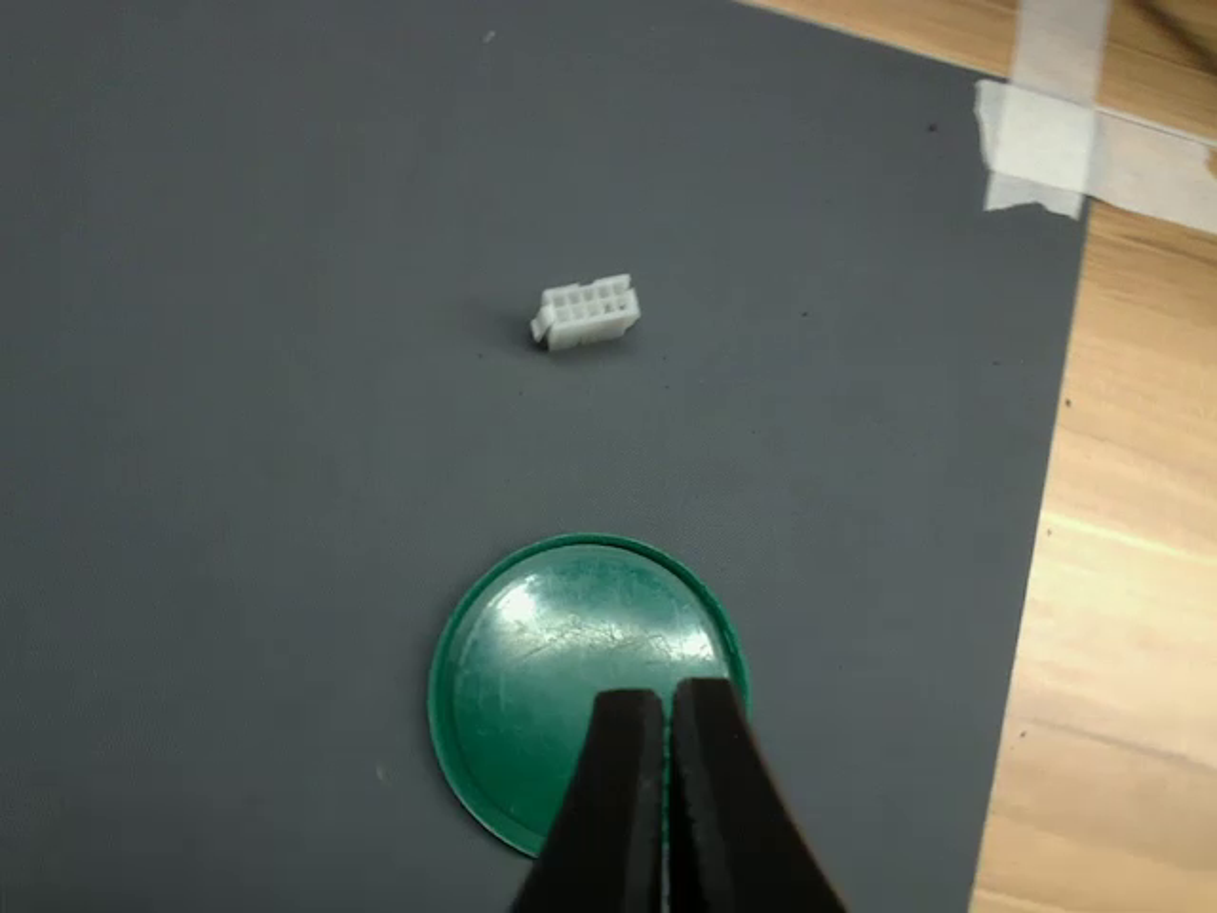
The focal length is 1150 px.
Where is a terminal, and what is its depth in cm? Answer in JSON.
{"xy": [586, 314], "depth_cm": 31.2}
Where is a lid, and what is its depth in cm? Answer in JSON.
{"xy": [554, 657], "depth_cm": 31.1}
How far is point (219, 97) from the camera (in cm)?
33.5
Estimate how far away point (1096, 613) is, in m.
0.338
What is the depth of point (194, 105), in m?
0.334
